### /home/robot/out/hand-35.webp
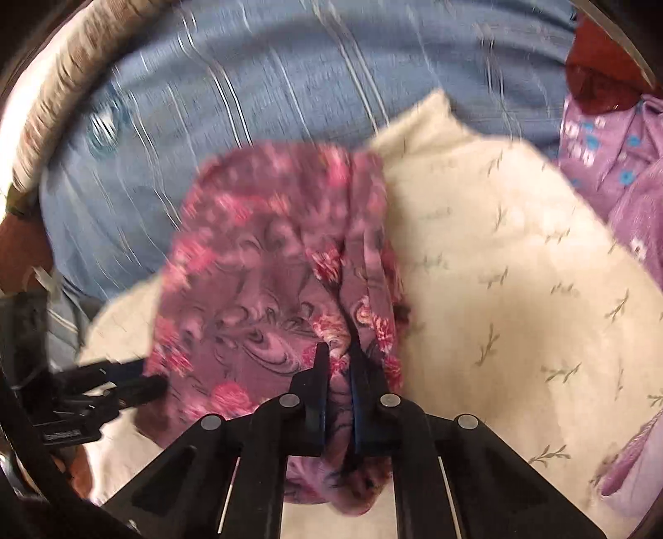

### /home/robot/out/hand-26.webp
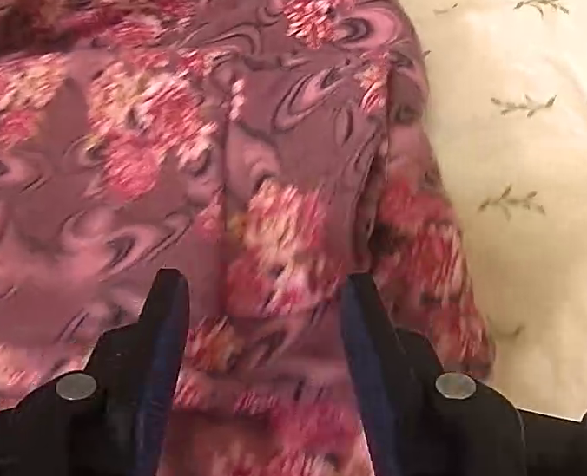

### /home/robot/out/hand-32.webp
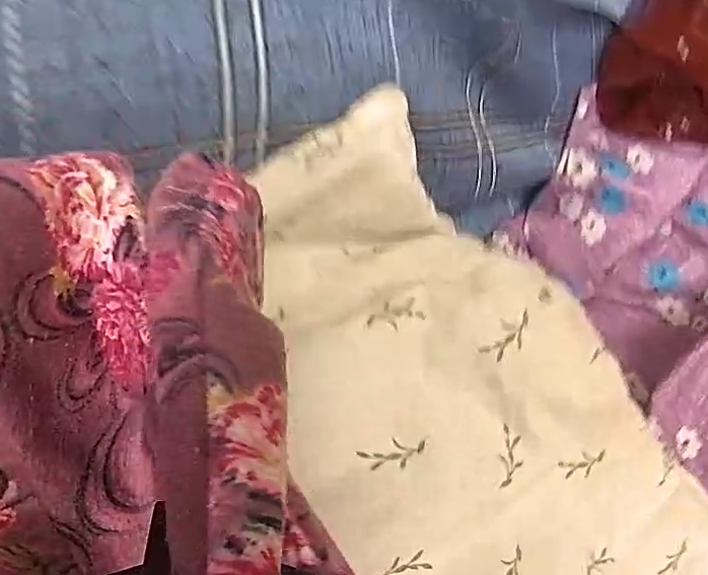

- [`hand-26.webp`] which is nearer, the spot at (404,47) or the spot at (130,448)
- the spot at (130,448)
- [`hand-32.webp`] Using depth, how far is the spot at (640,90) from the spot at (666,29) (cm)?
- approx. 5.5 cm
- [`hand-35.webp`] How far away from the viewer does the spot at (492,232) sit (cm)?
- approx. 16.0 cm
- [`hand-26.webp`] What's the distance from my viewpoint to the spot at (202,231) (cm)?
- approx. 16.5 cm
